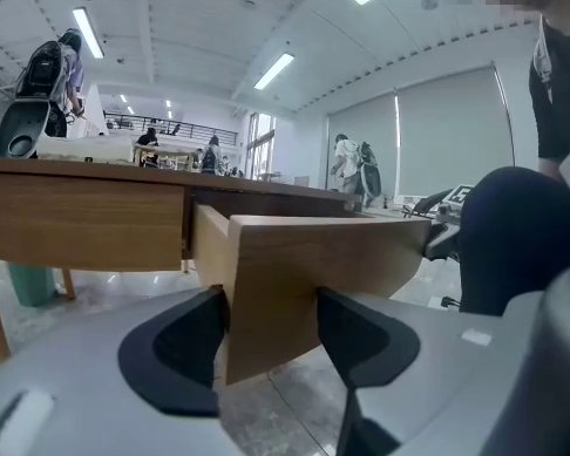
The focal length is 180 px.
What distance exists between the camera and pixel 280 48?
6.720 ft

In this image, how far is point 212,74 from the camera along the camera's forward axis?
2.704 m

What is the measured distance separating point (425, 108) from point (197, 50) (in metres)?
4.073

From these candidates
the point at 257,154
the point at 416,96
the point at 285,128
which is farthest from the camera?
the point at 257,154

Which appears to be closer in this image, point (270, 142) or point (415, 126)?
point (415, 126)

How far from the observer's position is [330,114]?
12.331 ft

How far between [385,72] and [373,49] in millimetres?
591

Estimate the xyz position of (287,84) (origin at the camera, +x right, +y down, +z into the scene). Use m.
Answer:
(0.119, -3.149, 3.167)

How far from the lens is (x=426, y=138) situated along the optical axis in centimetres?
224.7

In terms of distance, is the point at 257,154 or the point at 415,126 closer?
the point at 415,126

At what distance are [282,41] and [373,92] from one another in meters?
1.952

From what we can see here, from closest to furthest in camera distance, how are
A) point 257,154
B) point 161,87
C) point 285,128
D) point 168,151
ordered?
point 168,151 → point 161,87 → point 285,128 → point 257,154

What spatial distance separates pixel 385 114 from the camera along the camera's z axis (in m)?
2.715

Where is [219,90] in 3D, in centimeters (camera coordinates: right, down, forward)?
(-151.2, -322.3, 325.4)

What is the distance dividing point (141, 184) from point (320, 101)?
4.781 m

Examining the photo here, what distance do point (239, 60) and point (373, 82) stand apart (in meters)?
2.602

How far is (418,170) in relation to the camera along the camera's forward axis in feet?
8.079

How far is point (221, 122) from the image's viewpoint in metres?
5.667

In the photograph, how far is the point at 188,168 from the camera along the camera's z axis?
3.319 feet

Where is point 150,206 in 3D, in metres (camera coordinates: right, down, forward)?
(-0.163, -0.022, 0.181)

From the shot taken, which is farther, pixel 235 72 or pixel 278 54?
pixel 235 72

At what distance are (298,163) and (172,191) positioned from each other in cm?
478.2

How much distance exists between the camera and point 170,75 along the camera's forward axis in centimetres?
253.5
